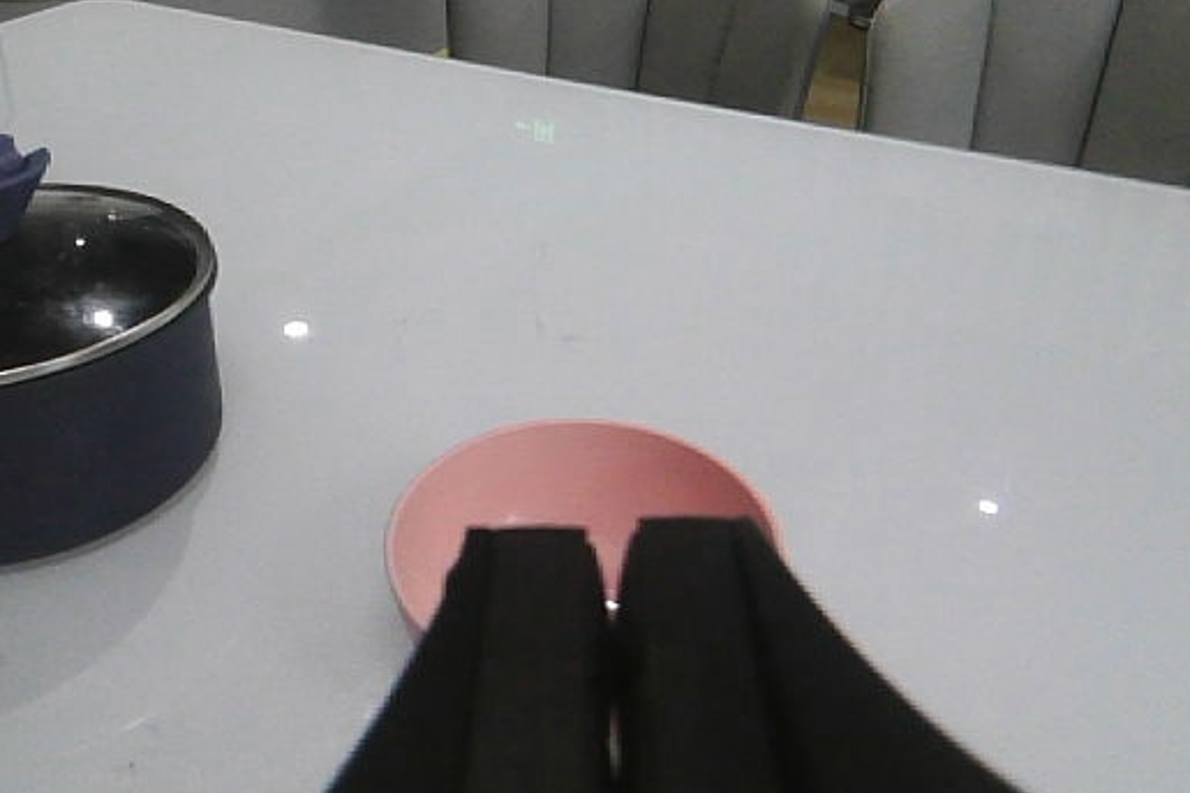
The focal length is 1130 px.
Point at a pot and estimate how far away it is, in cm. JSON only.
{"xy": [40, 384], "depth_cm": 40.8}
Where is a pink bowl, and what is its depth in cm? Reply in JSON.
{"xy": [599, 477], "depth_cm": 43.8}
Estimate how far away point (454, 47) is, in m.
1.391
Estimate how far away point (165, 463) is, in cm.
46.5
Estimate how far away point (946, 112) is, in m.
1.216
